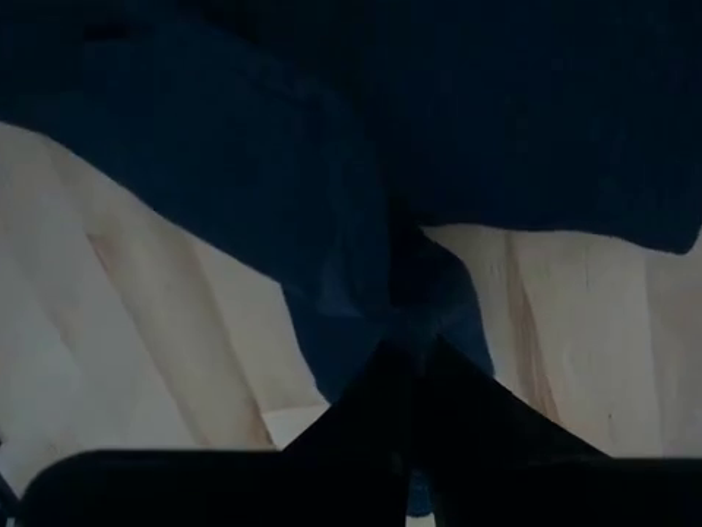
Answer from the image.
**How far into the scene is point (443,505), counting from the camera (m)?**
0.077 metres.

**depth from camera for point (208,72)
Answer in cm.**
17.3 centimetres.

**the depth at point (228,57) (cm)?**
17.1 centimetres.

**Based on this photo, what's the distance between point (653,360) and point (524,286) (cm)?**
6.3 centimetres.

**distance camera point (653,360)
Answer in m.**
0.191 metres.

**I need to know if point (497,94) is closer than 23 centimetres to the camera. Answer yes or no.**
Yes.

